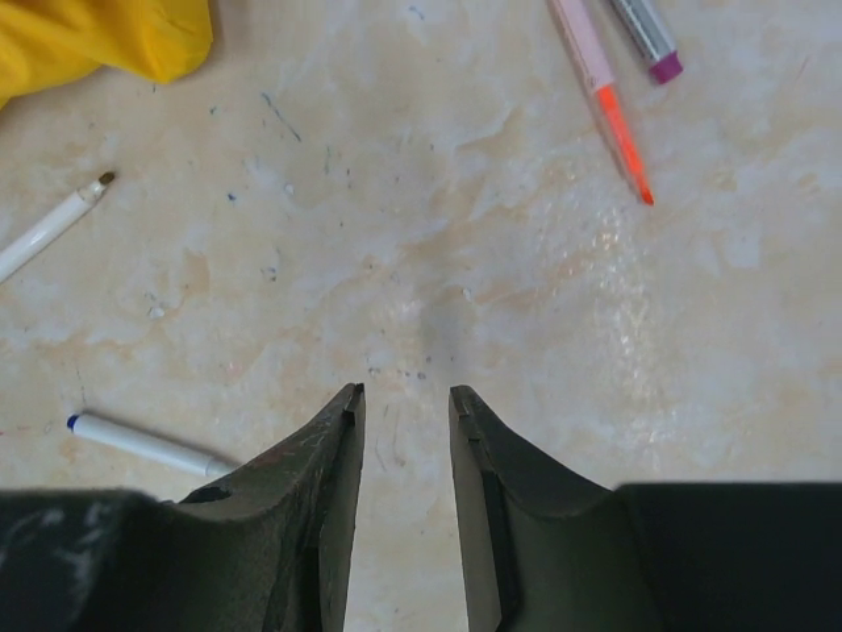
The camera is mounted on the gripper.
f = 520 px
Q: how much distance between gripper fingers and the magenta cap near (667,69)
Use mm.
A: 144 mm
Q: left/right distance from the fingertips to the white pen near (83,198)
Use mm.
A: left 139 mm
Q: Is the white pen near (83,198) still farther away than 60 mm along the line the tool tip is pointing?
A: yep
